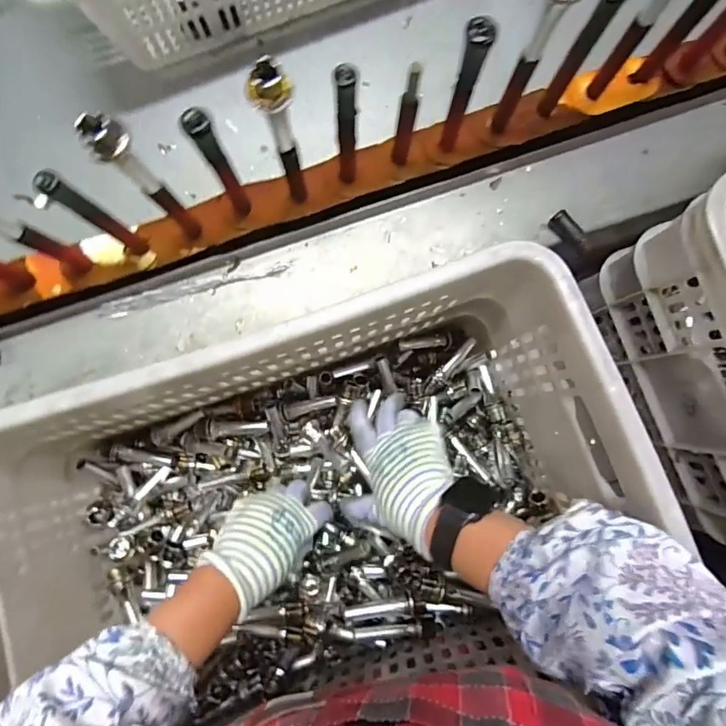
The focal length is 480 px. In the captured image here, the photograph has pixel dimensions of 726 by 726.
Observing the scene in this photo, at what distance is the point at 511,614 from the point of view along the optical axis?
346 mm

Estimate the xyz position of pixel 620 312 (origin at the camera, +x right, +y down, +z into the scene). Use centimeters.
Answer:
(29.6, -5.9, 54.4)

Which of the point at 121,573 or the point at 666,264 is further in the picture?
the point at 121,573

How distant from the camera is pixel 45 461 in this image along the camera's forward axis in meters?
0.497

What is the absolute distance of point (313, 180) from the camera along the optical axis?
0.451 m

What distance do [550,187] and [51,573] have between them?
2.070ft

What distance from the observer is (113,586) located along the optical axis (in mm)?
539

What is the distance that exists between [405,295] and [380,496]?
0.218 metres

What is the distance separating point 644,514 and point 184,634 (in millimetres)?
359

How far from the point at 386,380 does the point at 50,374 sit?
0.342 m

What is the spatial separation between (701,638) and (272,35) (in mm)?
639

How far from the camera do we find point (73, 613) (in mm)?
493

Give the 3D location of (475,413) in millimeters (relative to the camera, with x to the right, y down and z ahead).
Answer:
(136, 59, 575)

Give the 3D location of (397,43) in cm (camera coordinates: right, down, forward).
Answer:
(3.8, -35.3, 51.1)

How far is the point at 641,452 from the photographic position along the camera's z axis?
1.124 feet

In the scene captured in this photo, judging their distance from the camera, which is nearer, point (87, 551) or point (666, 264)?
point (666, 264)

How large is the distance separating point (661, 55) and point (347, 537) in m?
0.580

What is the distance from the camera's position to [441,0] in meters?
0.519

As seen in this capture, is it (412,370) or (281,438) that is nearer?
(281,438)

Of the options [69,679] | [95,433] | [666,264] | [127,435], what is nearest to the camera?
[69,679]

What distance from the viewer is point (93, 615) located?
1.689 feet

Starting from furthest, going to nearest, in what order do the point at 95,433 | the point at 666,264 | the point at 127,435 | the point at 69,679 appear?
the point at 127,435 → the point at 95,433 → the point at 666,264 → the point at 69,679

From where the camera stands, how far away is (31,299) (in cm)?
44.8
